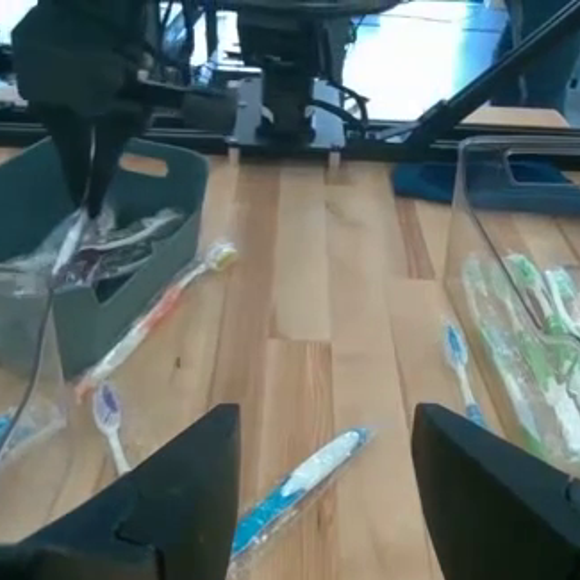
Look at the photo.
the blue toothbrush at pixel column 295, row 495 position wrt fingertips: 0 cm to the left, 13 cm down, 16 cm forward
